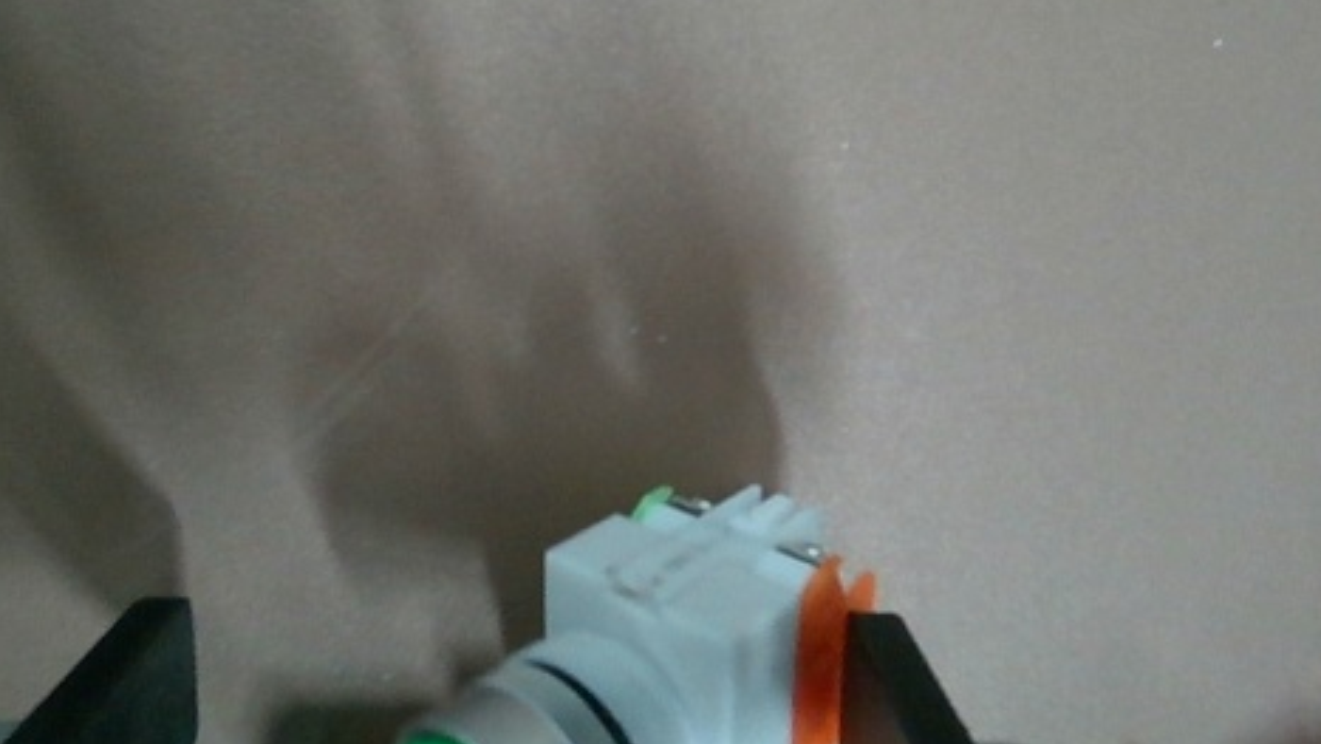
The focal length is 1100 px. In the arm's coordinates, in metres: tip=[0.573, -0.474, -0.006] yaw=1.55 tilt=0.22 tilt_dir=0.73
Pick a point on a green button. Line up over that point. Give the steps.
Green button: at (649, 728)
Spot straight below the gripper: (515, 670)
Gap right in the picture: about 0.013 m
Gap up in the picture: about 0.016 m (measured in the arm's xy plane; from this camera angle, the point appears below the landing spot)
Picture right, in the arm's axes = (cos(yaw), sin(yaw)) = (cos(1.55), sin(1.55)) = (0.021, 1.000)
Picture up, in the arm's axes = (-sin(yaw), cos(yaw)) = (-1.000, 0.021)
Move = gap right * picture right + gap up * picture up = 0.013 * (0.021, 1.000) + 0.016 * (-1.000, 0.021) = (-0.016, 0.013) m
Target = tip + move = (0.573, -0.474) + (-0.016, 0.013) = (0.557, -0.461) m
Length of the move = sqrt((-0.016)^2 + 0.013^2) = 0.021 m
Already lined up (within 0.02 m)? 0.021 >= 0.02, so no
